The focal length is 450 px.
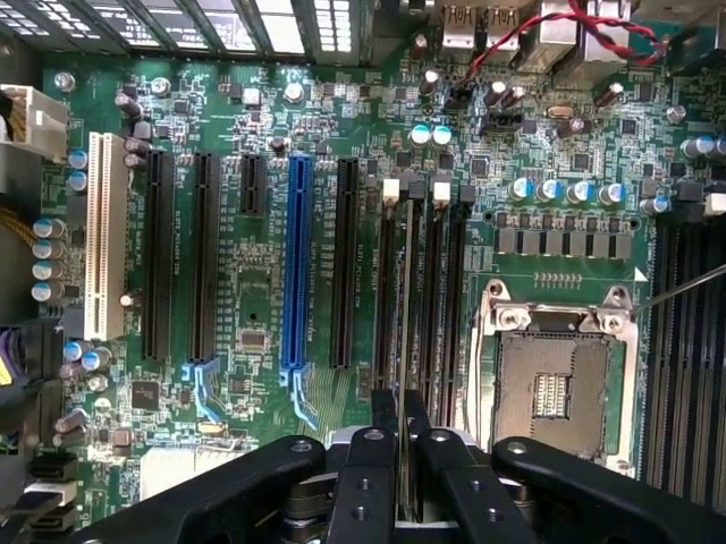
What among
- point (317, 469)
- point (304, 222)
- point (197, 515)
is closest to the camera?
point (197, 515)

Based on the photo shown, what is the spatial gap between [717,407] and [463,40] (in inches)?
7.82

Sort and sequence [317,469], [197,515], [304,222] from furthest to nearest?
[304,222] → [317,469] → [197,515]

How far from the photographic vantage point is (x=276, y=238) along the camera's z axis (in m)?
0.198

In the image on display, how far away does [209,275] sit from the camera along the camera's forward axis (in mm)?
194

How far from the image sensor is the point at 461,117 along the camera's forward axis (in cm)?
19.7

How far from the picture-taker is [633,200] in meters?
0.199

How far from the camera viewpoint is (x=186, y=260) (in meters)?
0.197

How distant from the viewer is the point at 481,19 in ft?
0.608

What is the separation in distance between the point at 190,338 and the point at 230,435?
0.049 m

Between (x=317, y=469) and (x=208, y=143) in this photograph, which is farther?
(x=208, y=143)

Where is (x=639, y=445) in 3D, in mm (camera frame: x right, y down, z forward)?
(127, 78, 203)

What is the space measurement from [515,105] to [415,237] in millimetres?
74

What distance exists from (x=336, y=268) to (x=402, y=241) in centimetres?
3.1

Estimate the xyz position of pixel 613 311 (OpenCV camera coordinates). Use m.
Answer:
(0.111, 0.015, 0.197)

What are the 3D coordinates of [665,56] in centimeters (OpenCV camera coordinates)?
(13.5, -9.8, 19.6)

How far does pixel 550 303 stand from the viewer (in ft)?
0.654

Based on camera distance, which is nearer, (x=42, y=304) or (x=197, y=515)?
(x=197, y=515)

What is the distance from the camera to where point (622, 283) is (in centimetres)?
20.0

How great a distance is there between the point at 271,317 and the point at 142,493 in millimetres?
94

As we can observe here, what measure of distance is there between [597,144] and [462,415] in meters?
0.136

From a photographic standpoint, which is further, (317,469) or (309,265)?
(309,265)

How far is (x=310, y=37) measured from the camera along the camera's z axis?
6.77 inches
